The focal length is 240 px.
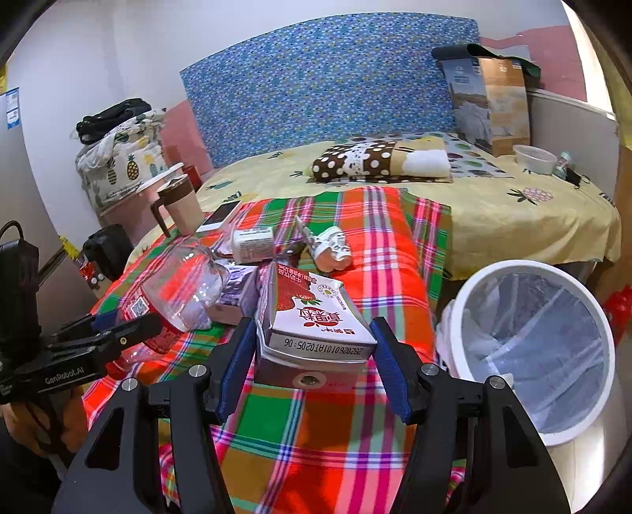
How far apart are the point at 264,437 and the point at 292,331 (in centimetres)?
8.4

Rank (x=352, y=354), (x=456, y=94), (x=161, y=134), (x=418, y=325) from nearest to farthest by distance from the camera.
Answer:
(x=352, y=354), (x=418, y=325), (x=456, y=94), (x=161, y=134)

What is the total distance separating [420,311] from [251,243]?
17.4 centimetres

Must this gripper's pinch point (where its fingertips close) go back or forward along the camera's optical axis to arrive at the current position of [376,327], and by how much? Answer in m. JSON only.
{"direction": "back", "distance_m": 0.024}

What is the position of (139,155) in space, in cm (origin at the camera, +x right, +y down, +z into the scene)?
(-61.1, -41.0, 64.0)

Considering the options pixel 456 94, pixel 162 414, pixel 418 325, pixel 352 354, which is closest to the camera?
pixel 162 414

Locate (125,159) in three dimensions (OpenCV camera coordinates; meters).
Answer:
(-0.640, -0.384, 0.599)

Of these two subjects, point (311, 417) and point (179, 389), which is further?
point (311, 417)

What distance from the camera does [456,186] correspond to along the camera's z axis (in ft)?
1.491

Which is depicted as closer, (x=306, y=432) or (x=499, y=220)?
(x=306, y=432)

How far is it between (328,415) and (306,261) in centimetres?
15.7

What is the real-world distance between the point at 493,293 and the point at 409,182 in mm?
379

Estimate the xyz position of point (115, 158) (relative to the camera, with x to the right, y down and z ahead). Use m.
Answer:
(-0.675, -0.385, 0.574)

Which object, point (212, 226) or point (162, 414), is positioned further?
point (212, 226)

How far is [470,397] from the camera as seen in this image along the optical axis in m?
0.061

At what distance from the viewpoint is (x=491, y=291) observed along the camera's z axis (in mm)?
192

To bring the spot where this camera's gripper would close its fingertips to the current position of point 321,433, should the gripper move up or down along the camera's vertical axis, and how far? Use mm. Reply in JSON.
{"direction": "down", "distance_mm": 59}

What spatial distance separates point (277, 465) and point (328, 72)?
1114 millimetres

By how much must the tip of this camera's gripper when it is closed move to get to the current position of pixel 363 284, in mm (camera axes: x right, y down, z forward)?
(44, -24, 78)

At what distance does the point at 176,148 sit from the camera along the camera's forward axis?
0.982m

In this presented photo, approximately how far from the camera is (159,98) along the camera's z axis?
0.814 metres

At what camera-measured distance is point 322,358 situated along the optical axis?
0.314ft

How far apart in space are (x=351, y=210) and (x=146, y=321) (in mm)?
269

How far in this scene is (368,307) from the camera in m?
0.188

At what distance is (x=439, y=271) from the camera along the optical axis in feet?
1.059

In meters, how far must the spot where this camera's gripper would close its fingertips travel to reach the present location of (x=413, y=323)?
0.084

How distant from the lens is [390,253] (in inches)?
8.88
